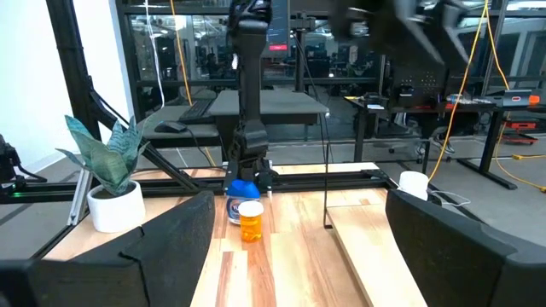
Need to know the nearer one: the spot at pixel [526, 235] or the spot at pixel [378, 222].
the spot at pixel [378, 222]
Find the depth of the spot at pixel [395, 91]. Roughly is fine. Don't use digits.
two hundred twenty-three centimetres
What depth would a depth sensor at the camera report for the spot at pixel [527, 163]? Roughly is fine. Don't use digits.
three hundred seven centimetres
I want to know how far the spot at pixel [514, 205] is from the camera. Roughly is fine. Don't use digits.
two hundred twenty-four centimetres
